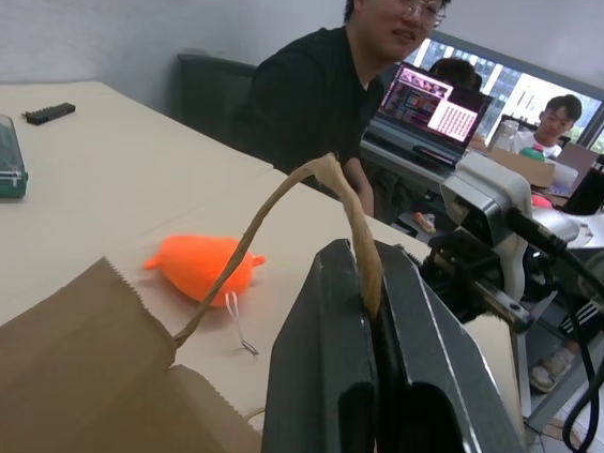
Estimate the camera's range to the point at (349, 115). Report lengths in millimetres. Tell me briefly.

Estimated at 956 millimetres.

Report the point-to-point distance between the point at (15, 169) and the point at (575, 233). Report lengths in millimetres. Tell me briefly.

535 millimetres

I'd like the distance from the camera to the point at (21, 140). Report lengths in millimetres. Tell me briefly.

Estimated at 570 millimetres.

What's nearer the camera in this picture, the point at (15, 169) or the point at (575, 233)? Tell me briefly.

That would be the point at (575, 233).

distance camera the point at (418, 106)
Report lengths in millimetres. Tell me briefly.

The depth is 1221 millimetres.

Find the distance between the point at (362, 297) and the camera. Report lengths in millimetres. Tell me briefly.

It's about 69 millimetres away.

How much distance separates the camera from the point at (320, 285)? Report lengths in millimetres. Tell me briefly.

69 millimetres.

